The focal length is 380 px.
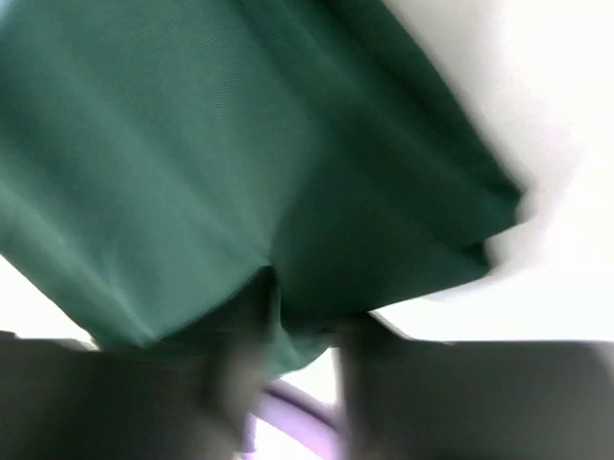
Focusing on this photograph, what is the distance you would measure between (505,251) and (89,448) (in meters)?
0.10

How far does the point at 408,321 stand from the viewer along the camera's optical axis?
14.2cm

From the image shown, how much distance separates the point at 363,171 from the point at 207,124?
60 mm

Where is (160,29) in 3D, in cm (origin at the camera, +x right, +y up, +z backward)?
(-4.7, 6.5, -12.2)

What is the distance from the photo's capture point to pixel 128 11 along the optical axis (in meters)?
0.12

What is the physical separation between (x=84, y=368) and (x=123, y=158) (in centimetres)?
16.2

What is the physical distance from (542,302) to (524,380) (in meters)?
0.09

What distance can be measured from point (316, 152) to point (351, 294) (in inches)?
2.04

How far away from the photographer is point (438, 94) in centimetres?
8.7

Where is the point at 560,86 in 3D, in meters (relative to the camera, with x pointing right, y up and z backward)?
(0.049, 0.028, -0.072)

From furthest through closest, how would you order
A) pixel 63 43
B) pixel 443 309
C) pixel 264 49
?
pixel 63 43 → pixel 443 309 → pixel 264 49

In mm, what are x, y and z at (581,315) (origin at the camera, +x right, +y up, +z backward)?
(74, -23, -100)

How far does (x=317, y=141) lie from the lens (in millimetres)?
116

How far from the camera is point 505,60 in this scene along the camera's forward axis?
0.243ft

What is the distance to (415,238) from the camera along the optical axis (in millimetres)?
115

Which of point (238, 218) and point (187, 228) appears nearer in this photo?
point (238, 218)

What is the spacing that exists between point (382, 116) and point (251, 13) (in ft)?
0.14

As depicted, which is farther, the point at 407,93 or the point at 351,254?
the point at 351,254

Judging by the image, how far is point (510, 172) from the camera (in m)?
0.09

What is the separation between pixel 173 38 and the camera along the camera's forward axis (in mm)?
122

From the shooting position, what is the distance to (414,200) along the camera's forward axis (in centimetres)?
10.9

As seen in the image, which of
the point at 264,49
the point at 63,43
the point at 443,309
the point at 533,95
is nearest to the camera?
the point at 533,95

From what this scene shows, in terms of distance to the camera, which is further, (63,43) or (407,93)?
(63,43)
